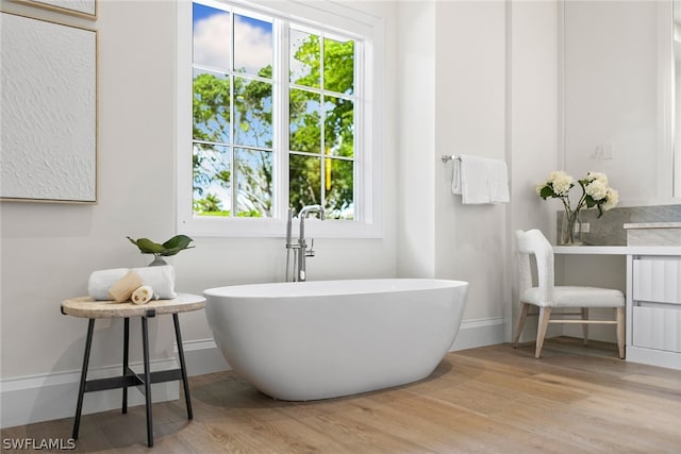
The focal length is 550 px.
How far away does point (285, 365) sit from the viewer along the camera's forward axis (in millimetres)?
2418

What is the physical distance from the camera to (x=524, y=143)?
4.15 meters

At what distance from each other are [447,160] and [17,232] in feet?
8.46

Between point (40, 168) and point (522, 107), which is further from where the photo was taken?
point (522, 107)

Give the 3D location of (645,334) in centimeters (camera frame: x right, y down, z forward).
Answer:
(185, 65, 334)

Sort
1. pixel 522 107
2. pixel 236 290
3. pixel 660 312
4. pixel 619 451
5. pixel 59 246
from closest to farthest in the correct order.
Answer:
1. pixel 619 451
2. pixel 59 246
3. pixel 236 290
4. pixel 660 312
5. pixel 522 107

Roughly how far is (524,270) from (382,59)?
5.84 ft

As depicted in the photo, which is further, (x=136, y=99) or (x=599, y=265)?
(x=599, y=265)

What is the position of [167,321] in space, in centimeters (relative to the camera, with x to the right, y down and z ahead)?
(-80, 44, 256)

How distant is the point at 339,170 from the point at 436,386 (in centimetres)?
182

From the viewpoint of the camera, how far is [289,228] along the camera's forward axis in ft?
10.9

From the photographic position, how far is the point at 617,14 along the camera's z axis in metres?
4.07

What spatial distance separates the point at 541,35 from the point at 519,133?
33.4 inches

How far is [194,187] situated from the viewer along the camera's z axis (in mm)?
3305

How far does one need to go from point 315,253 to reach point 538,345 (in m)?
1.53

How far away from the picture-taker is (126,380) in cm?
224

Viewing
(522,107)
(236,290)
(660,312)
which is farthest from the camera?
(522,107)

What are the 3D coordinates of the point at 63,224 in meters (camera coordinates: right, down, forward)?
(-1.17, -0.01, 2.31)

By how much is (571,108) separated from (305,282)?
2646 mm

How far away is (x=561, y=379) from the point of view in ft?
9.70

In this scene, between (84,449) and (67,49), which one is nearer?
(84,449)

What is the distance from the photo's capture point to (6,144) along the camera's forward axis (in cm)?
219

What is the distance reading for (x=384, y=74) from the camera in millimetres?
3934
